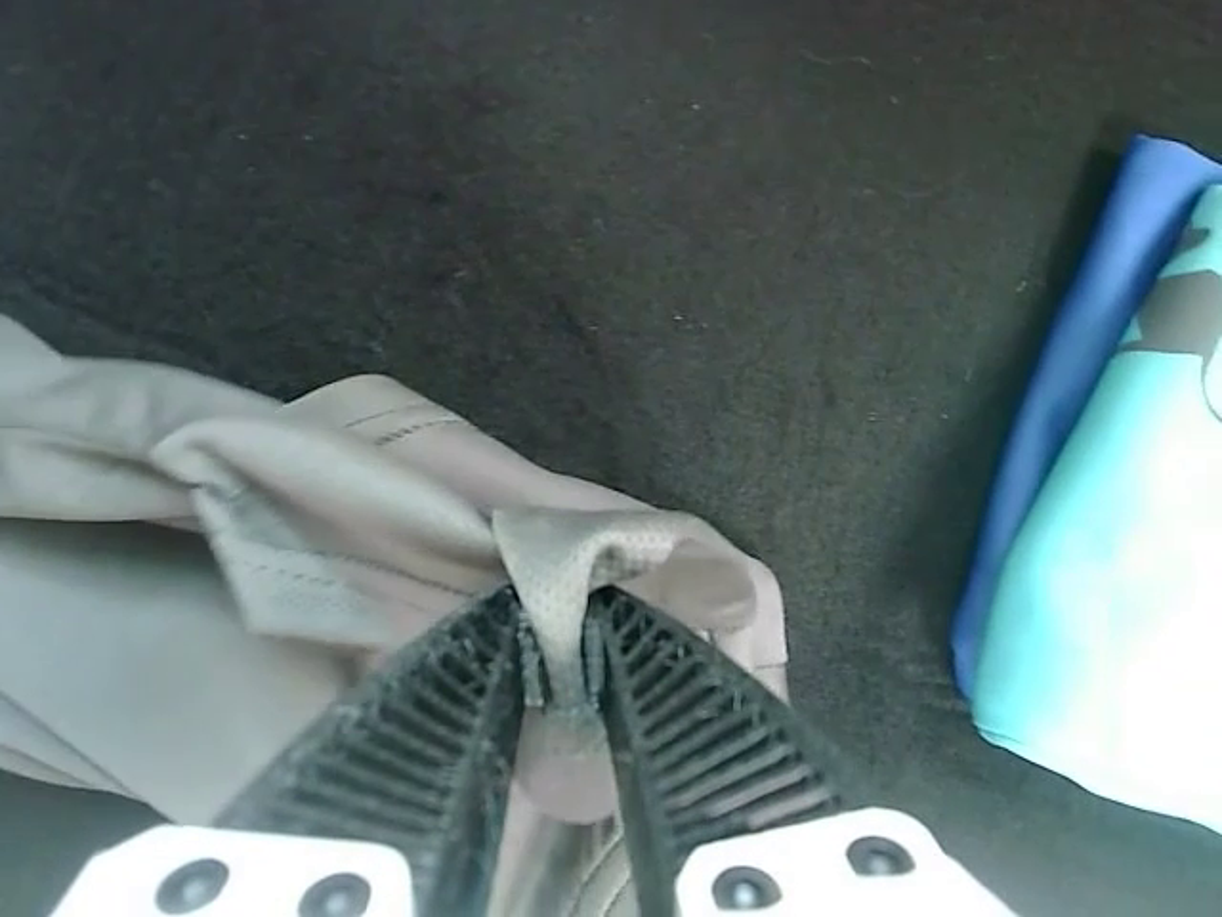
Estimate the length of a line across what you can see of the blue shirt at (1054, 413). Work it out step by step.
Actual size ≈ 14.0 cm
Opposite edges: (951, 628), (1184, 143)
Size in pixels = √((1184 − 951)² + (628 − 143)²) = 538 px
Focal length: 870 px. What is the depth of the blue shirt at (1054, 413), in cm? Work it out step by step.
Distance from the camera = focal length × actual size ÷ size in pixels = 870 × 14.0 ÷ 538 = 22.6 cm
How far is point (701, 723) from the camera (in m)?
0.085
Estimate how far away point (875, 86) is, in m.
0.231
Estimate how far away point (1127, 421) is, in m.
0.203
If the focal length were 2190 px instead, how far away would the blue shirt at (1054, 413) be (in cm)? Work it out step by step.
Distance from the camera = focal length × actual size ÷ size in pixels = 2190 × 14.0 ÷ 538 = 57.0 cm
